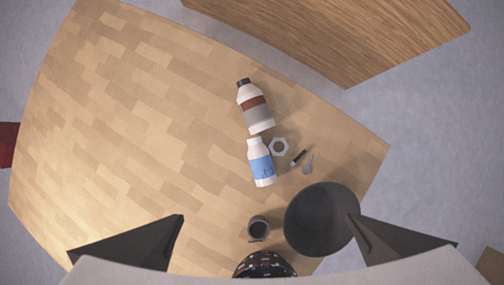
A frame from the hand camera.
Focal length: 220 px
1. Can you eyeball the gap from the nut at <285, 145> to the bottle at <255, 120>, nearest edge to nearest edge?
2.2 centimetres.
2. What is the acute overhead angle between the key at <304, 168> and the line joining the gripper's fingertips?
70 degrees.
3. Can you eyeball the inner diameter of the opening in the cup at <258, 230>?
4.2 centimetres.
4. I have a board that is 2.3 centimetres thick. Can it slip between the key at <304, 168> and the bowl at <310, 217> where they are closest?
Yes.
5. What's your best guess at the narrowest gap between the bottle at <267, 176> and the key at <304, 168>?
6.0 centimetres.
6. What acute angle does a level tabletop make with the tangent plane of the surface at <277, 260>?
84 degrees.
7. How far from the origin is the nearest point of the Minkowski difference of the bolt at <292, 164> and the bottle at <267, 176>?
3.5 centimetres.
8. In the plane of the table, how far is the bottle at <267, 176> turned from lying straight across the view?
73 degrees.
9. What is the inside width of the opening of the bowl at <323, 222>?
16.6 centimetres.
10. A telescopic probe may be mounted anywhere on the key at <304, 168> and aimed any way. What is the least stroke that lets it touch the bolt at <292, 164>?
1.3 centimetres.
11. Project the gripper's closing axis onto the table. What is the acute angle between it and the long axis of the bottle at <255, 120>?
67 degrees.
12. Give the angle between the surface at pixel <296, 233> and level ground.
57 degrees.
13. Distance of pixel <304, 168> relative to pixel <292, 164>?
3.5 centimetres.
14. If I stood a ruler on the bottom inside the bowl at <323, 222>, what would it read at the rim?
6.7 centimetres.
